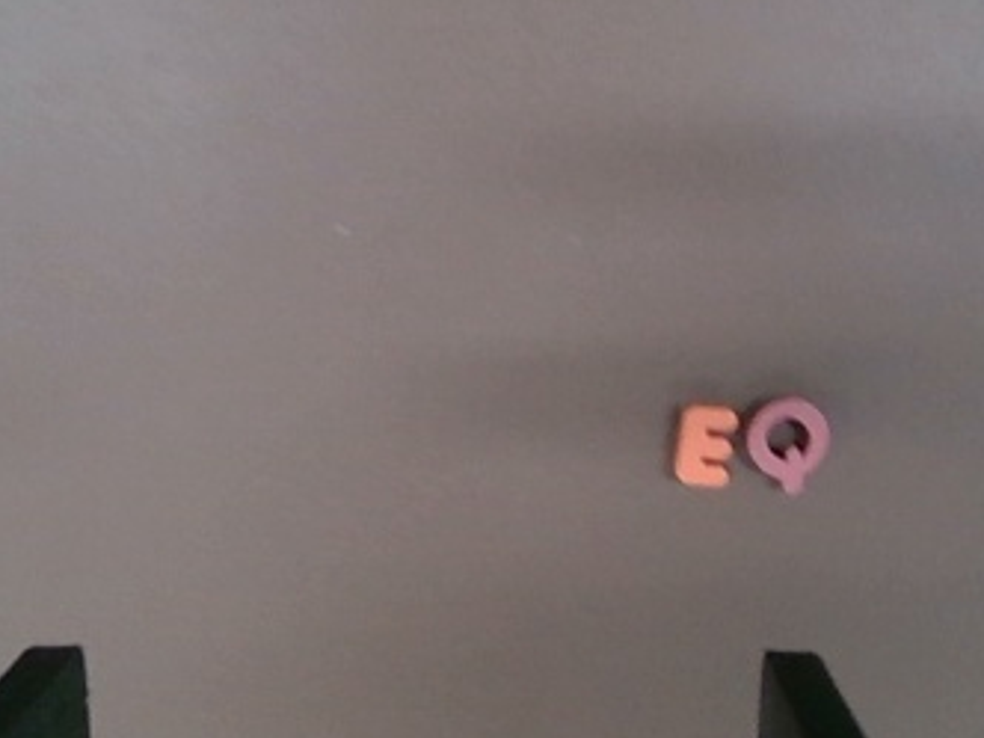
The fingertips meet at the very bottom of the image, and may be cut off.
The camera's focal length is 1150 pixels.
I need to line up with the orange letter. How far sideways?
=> 9.3 centimeters right
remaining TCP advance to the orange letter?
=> 29.1 centimeters
